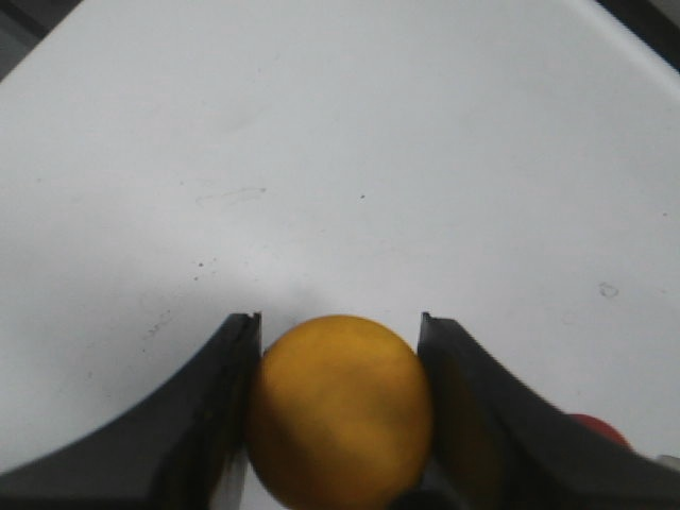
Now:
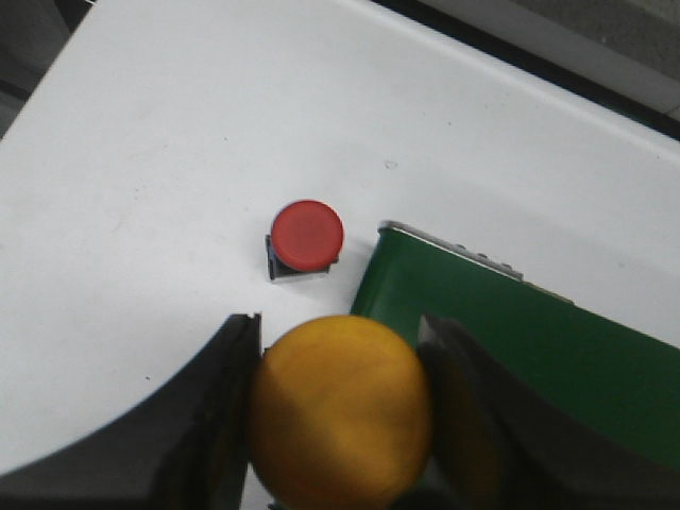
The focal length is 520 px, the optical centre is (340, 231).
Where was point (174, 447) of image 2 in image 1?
on the gripper
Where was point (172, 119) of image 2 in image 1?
[287, 148]
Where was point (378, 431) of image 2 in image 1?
moved
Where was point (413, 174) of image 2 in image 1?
[640, 317]
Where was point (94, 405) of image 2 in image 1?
out of view
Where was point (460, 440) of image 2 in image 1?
on the gripper
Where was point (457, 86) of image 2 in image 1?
out of view
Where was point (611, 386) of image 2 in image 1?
out of view
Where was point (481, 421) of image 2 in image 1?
on the gripper
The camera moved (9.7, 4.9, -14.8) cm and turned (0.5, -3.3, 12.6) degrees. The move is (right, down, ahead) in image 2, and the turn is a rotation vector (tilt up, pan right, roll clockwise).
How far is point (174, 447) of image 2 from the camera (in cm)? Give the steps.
Same point in image 1: it moves with the camera, so can't triangulate
Estimated depth ~ 6.7 cm
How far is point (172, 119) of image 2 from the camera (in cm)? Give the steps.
Same point in image 1: (287, 148)
Lens distortion: small
With the camera's turn undone = (287, 148) rotated by (-0.5, 3.3, -12.6) degrees = (301, 163)
Parallax in x = 301 - 172 = 129 px
Pixels from centre = 301 - 340 = -39 px
Depth = (focal length * move right - pixels from centre * move ahead) / parallax = (520 * 9.7 - (-39) * (-14.8)) / 129 = (5044 - 577.2) / 129 = 4466.8 / 129 = 34.6 cm
